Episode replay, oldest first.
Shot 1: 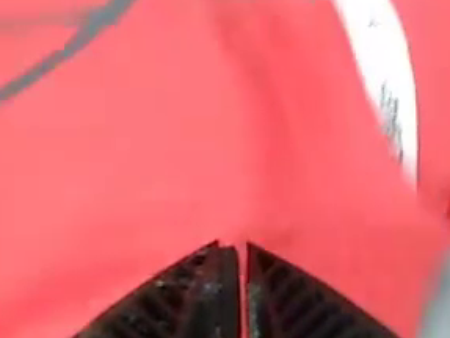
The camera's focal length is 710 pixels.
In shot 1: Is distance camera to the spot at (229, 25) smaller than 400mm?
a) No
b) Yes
b
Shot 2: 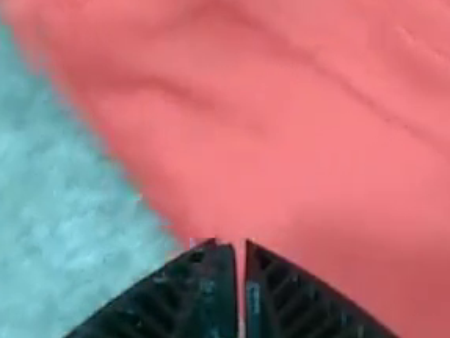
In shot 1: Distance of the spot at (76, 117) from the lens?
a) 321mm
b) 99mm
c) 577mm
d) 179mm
d
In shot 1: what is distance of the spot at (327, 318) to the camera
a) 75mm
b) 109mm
b
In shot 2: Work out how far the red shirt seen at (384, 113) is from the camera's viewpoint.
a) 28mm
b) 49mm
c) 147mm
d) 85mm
c
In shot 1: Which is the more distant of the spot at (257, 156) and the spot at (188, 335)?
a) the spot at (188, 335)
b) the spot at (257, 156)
b
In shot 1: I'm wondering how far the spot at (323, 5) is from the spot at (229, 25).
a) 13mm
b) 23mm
b
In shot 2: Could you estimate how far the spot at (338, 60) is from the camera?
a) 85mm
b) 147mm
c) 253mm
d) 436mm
b
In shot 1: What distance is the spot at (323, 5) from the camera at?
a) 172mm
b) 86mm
a
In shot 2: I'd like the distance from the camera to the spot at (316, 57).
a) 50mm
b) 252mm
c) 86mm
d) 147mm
d
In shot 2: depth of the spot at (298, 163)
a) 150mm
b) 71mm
a
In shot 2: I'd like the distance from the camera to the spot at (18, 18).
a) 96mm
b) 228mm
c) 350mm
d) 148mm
d
